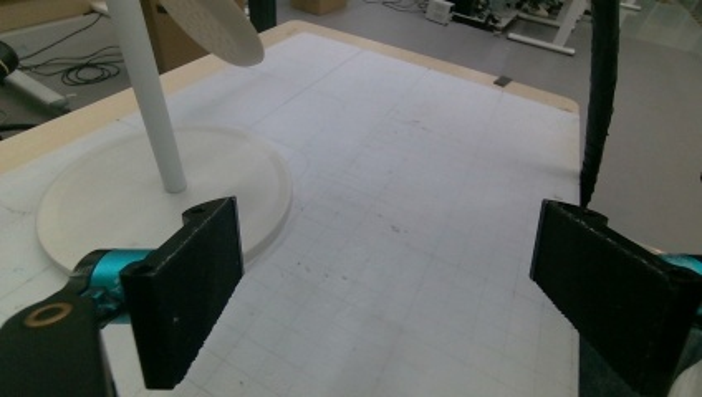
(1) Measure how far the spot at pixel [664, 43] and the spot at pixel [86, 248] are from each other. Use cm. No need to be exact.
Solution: 446 cm
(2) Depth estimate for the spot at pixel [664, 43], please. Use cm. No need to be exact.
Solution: 322 cm
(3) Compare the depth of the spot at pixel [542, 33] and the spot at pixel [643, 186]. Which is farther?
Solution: the spot at pixel [542, 33]
